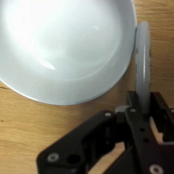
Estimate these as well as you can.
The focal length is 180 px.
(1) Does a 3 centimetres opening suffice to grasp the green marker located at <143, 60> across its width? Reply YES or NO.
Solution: YES
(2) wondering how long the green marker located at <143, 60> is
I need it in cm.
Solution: 8.9
